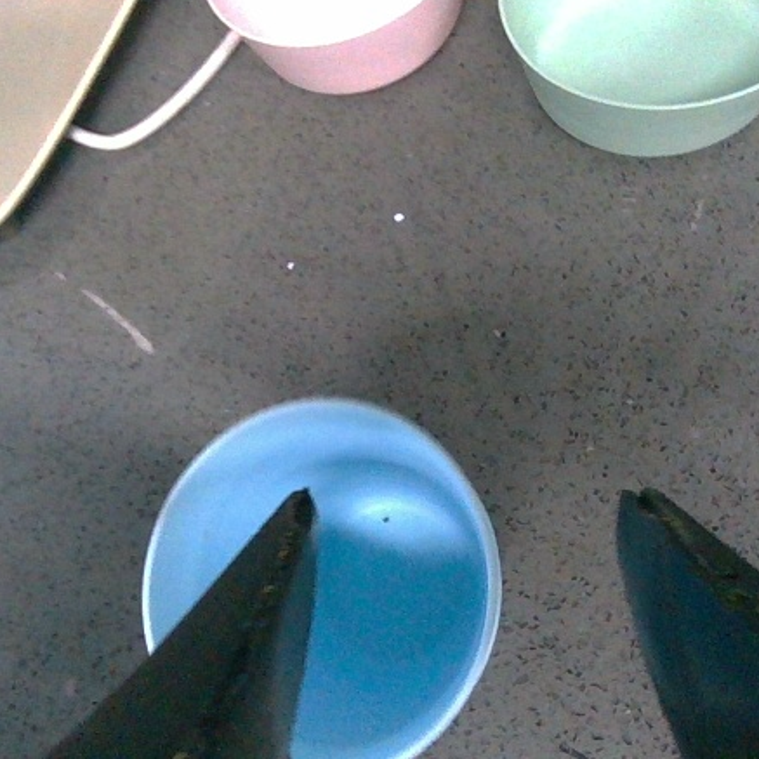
Input: From the jaws, how far left or right is the green bowl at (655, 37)?
A. left by 10cm
B. right by 10cm
Output: B. right by 10cm
Input: in gripper frame, up/down to the green bowl?
A. up by 4cm
B. down by 4cm
Output: A. up by 4cm
Input: distance from camera to the green bowl?
A. 6cm
B. 3cm
C. 13cm
D. 28cm
Output: D. 28cm
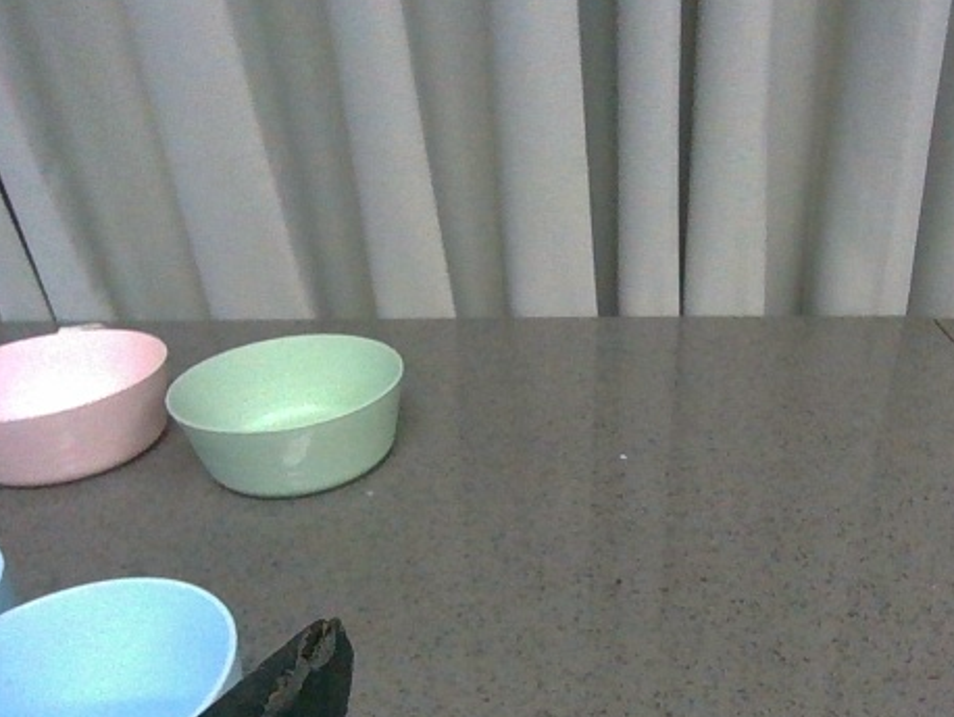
Input: From the jaws, how far left or right is the green bowl at (298, 403)?
A. right by 18cm
B. left by 18cm
Output: B. left by 18cm
Input: distance from camera to the pink bowl at (36, 438)?
A. 87cm
B. 190cm
C. 40cm
D. 18cm
Output: C. 40cm
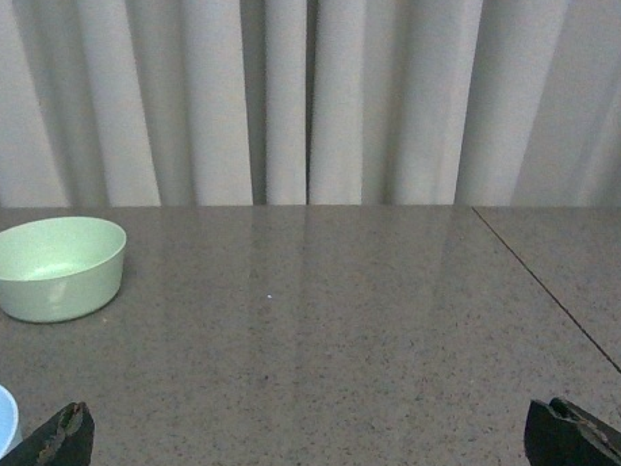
Input: From the jaws, how far left or right is the green bowl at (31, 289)?
A. left by 16cm
B. right by 16cm
Output: A. left by 16cm
Input: distance from camera to the green bowl?
A. 19cm
B. 38cm
Output: B. 38cm
